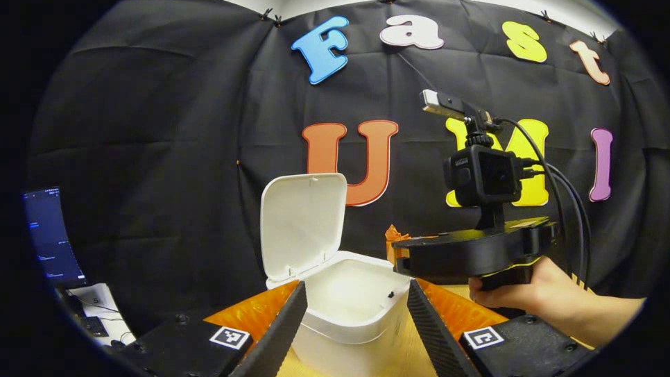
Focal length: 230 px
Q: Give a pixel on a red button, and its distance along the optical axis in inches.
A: I can't see the red button here.
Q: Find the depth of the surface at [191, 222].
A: That's 24.4 in.
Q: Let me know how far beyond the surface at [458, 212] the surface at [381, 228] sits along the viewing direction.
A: Estimated 3.3 in.
